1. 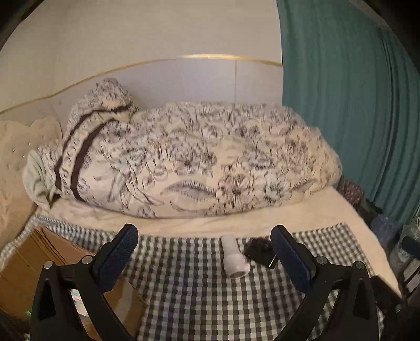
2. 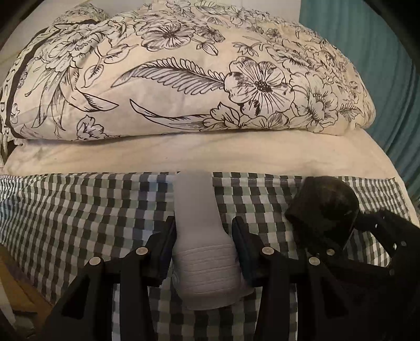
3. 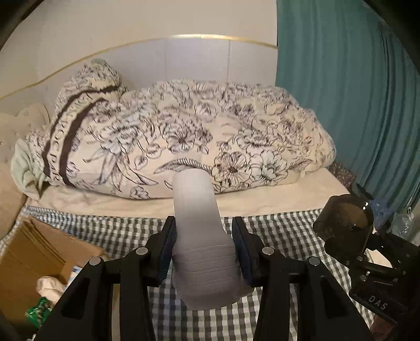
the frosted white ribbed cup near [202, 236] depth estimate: 3.9 in
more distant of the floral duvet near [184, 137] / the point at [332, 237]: the floral duvet near [184, 137]
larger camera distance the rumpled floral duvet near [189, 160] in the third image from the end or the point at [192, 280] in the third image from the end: the rumpled floral duvet near [189, 160] in the third image from the end
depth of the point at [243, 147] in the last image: 16.5 in
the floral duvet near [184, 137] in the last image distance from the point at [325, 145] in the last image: 20.6 in
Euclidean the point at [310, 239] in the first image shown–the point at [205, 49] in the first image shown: 45.1 in
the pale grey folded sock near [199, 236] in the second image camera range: 3.7 in
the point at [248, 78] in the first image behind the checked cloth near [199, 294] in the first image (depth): 25.2 in
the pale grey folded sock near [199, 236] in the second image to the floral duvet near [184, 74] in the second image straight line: 6.8 in
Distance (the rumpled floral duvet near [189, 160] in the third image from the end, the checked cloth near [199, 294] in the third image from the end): 12.3 in
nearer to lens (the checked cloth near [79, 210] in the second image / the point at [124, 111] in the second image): the checked cloth near [79, 210] in the second image
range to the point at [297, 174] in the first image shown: 17.4 in
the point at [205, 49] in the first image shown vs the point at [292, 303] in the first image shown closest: the point at [292, 303] in the first image shown
